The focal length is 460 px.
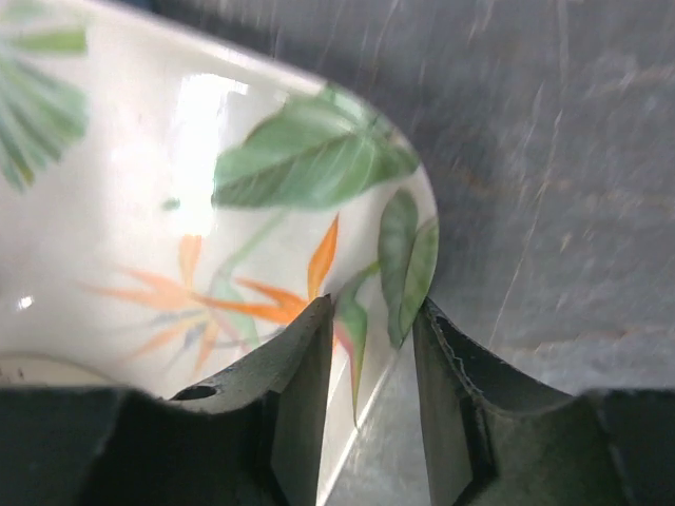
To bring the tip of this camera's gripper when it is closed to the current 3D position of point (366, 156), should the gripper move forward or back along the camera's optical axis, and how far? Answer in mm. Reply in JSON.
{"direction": "back", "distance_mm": 19}

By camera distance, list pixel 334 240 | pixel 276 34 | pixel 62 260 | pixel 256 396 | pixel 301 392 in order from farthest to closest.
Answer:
pixel 62 260 → pixel 334 240 → pixel 276 34 → pixel 301 392 → pixel 256 396

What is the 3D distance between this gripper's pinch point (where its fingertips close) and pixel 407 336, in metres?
0.023

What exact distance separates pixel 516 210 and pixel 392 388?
0.084 metres

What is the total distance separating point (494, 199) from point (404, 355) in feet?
0.220

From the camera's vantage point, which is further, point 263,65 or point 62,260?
point 62,260

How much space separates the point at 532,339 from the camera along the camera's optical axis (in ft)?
0.511

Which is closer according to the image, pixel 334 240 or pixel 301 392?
pixel 301 392

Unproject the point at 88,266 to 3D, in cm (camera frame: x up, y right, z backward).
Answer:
(-0.5, -8.6, -16.5)

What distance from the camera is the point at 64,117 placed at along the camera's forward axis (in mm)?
140

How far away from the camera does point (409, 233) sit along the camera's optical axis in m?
0.139

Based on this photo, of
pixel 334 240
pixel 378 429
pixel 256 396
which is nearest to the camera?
pixel 256 396

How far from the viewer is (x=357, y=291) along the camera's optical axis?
151mm

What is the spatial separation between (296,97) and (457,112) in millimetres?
44

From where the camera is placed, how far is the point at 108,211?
0.503ft

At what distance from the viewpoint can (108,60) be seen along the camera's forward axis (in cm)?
12.9

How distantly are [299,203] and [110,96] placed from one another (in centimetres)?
6.1

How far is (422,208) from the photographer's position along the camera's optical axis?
0.443 ft

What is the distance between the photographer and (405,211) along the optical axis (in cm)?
13.6

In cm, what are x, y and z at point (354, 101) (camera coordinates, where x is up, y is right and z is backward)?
(4.1, 0.5, -12.2)

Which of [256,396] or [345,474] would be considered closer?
[256,396]

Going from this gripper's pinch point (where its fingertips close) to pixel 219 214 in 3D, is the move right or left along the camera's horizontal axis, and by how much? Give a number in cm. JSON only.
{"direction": "left", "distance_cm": 4.8}

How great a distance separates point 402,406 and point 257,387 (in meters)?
0.115

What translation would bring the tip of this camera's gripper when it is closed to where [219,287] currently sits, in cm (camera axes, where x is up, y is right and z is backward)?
(0.5, -5.1, -1.2)

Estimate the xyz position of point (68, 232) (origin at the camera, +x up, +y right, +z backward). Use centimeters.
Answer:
(0.7, -8.9, -15.9)

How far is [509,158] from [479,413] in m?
0.086

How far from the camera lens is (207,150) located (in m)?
0.139
